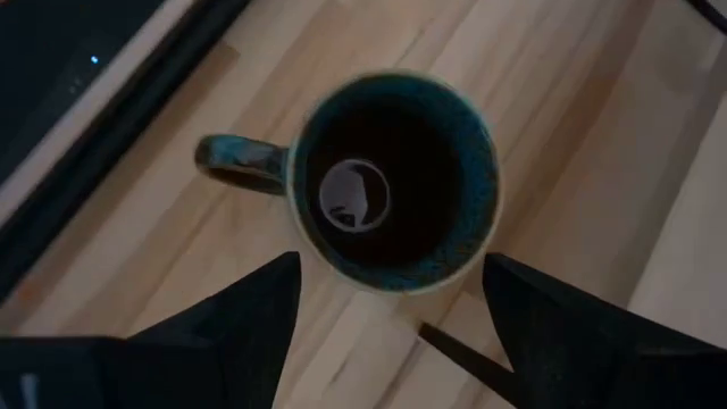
**In what sideways direction, relative to this photo, does the handle seen at [241, 160] have to be moved to line up with the gripper?**
right

**To be at the dark mug seen at [384, 175], must the handle seen at [241, 160] go farther from the camera or closer to it?**
farther

**The handle seen at [241, 160] is fixed in place; which horizontal direction should the dark mug seen at [384, 175] be shifted to reach it?**
left

